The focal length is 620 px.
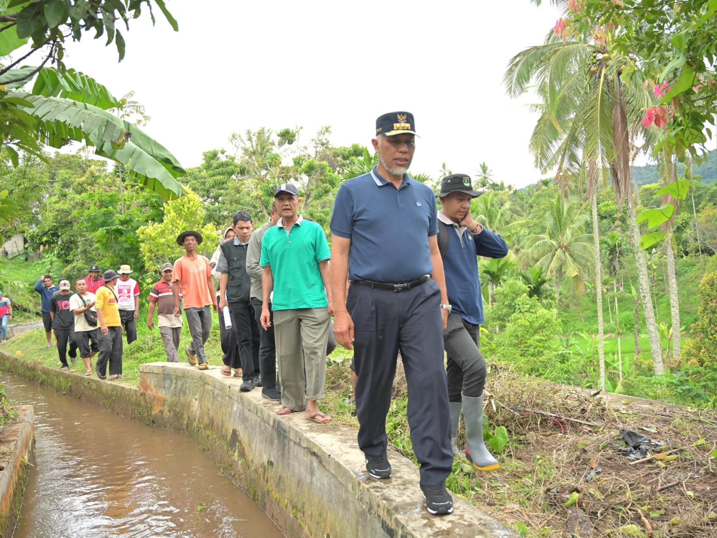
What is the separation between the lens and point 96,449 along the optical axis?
819 cm

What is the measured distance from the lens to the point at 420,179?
2012cm

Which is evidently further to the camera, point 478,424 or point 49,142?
point 49,142

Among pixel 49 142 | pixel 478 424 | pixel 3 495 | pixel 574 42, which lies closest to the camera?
pixel 478 424

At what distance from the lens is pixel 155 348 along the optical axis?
1318 centimetres

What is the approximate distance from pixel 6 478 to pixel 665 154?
18.8 feet

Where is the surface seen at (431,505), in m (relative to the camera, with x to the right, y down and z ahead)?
(0.38, 1.22, 3.21)

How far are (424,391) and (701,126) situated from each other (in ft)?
6.19

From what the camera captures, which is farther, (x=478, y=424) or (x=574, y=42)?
(x=574, y=42)

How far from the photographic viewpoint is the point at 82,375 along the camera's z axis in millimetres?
11633

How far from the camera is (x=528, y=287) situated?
22.9 metres

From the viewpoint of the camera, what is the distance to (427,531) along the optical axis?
299 cm

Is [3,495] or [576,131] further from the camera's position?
[576,131]

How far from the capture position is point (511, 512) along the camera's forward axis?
363cm

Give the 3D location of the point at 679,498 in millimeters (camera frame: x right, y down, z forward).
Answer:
(1861, 1329, 3605)

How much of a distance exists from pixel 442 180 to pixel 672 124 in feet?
5.75

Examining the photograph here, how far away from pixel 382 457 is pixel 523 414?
5.99 feet

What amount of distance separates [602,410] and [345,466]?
2.46 meters

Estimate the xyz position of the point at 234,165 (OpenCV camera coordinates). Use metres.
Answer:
(-6.93, -5.78, 34.69)

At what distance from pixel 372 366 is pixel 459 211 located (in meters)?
1.48

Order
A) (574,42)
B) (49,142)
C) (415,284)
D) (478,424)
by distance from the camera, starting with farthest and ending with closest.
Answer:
(574,42) → (49,142) → (478,424) → (415,284)

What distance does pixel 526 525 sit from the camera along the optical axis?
3457 millimetres

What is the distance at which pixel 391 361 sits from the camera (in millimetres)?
3484
